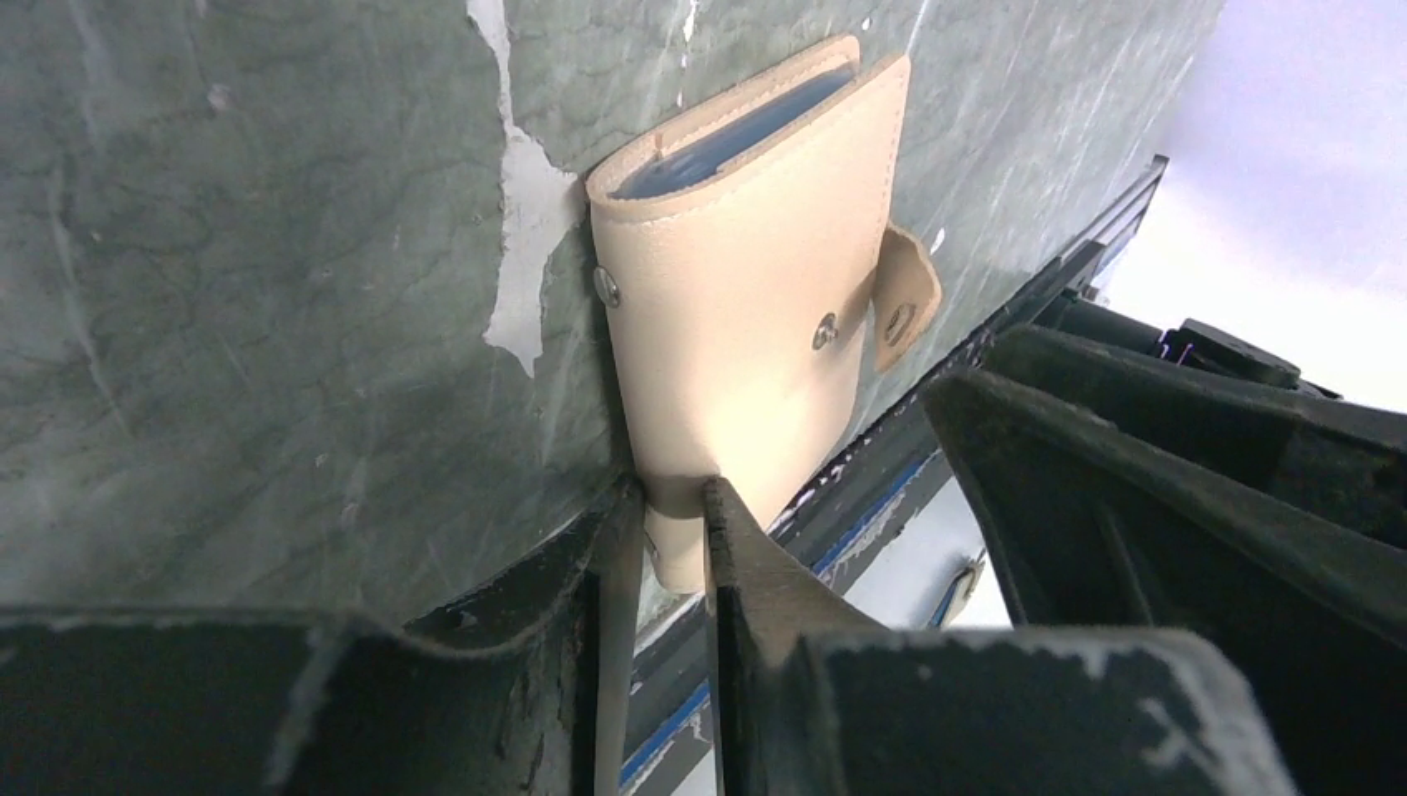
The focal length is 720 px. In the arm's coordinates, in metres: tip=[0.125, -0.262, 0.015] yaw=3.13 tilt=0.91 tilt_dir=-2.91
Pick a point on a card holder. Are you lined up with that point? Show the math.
Card holder: at (747, 315)
Where the gripper would land if lowered straight down: (672, 486)
Error right in the image ≈ 0.013 m
Error up in the image ≈ 0.039 m
Image right, in the arm's axes = (cos(yaw), sin(yaw)) = (cos(3.13), sin(3.13)) = (-1.000, 0.012)
Image up, in the arm's axes = (-sin(yaw), cos(yaw)) = (-0.012, -1.000)
Move = error right × image right + error up × image up = 0.013 × (-1.000, 0.012) + 0.039 × (-0.012, -1.000) = (-0.013, -0.039) m
New position = tip + move = (0.125, -0.262) + (-0.013, -0.039) = (0.112, -0.301) m
Distance to move = √((-0.013)² + (-0.039)²) = 0.041 m
Lined up (within 0.02 m)? 0.041 ≥ 0.02, so no
